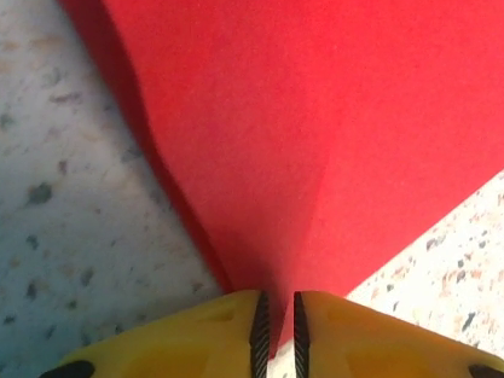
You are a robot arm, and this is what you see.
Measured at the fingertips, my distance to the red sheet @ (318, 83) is two inches.
